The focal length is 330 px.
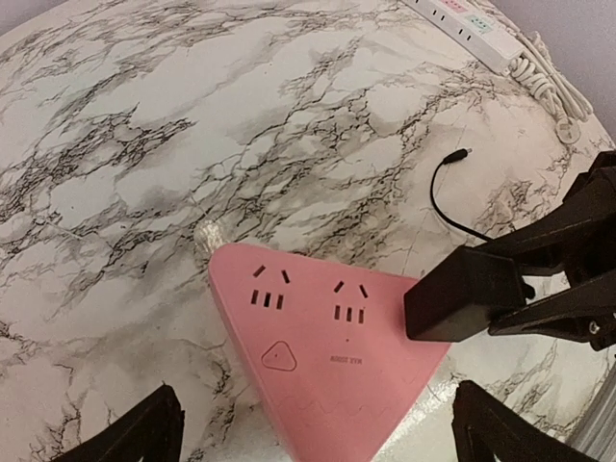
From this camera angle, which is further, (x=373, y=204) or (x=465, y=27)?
(x=465, y=27)

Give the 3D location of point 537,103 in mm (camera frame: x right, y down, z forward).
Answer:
(284, -171, 323)

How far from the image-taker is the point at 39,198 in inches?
7.21

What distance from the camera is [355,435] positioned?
13.0cm

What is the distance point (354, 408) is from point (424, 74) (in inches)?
11.99

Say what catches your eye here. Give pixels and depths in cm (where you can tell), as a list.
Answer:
- thin black cable (456, 155)
- pink triangular power strip (318, 356): 14.7 cm

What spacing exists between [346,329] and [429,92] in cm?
24.4

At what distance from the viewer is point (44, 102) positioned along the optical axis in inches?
8.29

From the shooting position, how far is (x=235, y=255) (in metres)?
0.164

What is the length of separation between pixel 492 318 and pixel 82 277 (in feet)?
0.756

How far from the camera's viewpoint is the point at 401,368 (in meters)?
0.149

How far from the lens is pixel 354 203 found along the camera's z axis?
8.76 inches

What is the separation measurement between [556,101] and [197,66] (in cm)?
41.5

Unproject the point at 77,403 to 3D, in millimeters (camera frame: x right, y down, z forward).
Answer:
(-146, 102, 146)

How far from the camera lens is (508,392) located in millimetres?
193

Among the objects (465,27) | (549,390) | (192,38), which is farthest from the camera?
(465,27)

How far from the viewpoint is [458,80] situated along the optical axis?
0.299 m

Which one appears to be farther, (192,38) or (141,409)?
(192,38)
